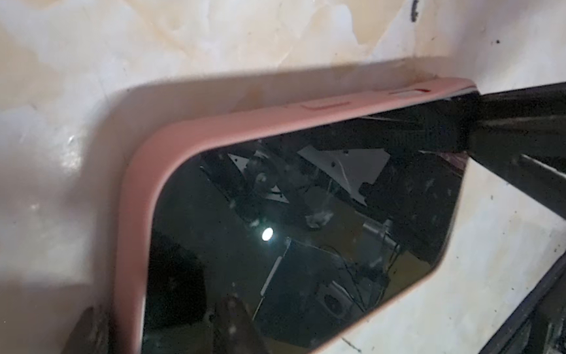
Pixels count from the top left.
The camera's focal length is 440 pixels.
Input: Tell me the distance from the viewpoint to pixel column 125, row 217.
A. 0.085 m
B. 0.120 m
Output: A
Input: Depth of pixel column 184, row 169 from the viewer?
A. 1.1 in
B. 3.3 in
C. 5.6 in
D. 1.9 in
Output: B
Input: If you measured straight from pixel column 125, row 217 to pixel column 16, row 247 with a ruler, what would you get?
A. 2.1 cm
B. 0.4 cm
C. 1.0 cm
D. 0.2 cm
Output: A
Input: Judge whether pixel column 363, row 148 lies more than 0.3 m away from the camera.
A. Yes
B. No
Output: B
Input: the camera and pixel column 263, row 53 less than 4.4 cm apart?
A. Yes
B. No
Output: B
